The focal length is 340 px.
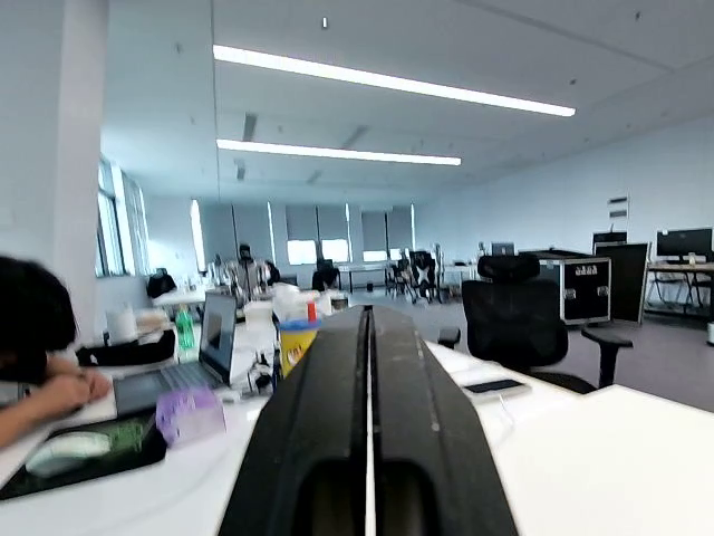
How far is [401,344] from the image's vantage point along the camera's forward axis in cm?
7.3

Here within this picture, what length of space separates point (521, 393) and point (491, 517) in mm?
779

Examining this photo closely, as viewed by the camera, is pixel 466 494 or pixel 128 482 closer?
pixel 466 494

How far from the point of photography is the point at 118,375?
102.3 cm

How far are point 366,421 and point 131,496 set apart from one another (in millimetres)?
596

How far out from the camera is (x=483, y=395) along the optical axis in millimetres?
715

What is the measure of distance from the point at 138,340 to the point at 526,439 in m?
1.216

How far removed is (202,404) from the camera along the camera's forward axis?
651 mm

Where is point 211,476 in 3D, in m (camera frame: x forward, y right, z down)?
(0.513, -0.231, 0.280)

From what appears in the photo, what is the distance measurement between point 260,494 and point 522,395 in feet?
2.559

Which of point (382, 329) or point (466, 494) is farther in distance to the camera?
point (382, 329)

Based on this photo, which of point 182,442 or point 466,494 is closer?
point 466,494

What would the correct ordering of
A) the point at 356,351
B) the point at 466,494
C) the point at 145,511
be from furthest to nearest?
the point at 145,511
the point at 356,351
the point at 466,494

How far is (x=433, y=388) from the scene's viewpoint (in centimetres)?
6.3

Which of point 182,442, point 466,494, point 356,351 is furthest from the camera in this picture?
point 182,442

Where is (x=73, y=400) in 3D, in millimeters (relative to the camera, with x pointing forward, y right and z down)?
(751, -648, 242)

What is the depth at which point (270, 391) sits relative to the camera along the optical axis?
2.712 feet

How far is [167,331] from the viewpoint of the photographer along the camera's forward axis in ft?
3.780

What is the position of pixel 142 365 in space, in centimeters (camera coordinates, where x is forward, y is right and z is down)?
(110.6, -72.4, 24.2)

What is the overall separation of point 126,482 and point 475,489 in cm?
64.6

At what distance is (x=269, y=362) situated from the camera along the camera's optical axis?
0.983 metres

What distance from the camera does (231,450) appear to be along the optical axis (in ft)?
1.927

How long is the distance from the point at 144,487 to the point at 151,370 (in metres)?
0.654
